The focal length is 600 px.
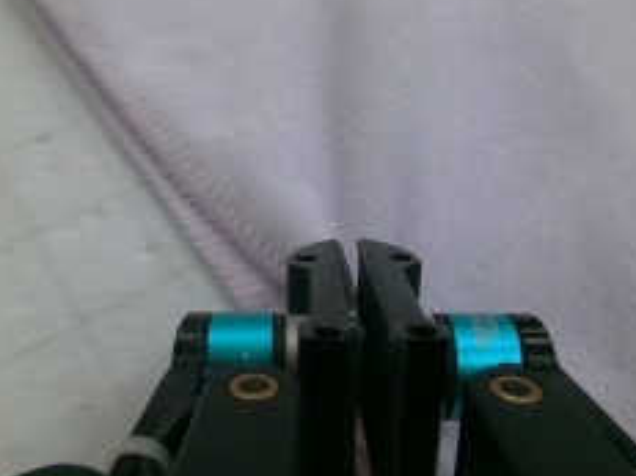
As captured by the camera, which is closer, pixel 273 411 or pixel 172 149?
pixel 273 411

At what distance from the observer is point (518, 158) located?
0.144 metres

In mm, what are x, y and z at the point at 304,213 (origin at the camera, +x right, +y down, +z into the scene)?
(-3, -5, 118)

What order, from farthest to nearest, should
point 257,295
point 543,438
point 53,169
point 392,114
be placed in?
point 392,114 > point 53,169 > point 257,295 > point 543,438

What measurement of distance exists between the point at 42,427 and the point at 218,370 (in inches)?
1.84

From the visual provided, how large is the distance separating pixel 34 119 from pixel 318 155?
0.067 metres

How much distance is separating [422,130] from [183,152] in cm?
5.8

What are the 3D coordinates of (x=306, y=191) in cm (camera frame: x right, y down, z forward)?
(-0.3, -1.0, 12.9)

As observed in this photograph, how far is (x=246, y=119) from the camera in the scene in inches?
5.73

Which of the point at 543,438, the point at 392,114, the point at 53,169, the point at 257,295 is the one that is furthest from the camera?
the point at 392,114

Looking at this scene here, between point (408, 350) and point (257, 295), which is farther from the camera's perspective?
point (257, 295)

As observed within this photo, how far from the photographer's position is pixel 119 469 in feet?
0.199

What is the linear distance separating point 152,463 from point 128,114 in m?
0.100

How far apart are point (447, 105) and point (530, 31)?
0.144 feet

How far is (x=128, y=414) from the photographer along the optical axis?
0.102 metres

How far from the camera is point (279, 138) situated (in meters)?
0.143

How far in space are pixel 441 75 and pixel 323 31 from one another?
35mm

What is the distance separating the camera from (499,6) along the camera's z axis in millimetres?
181

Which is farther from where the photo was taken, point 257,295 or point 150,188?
point 150,188

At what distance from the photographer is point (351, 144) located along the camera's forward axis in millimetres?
145

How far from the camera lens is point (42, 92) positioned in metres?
0.142

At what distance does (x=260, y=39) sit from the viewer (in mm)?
163

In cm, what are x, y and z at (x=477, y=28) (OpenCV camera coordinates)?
(4.5, -5.9, 17.3)
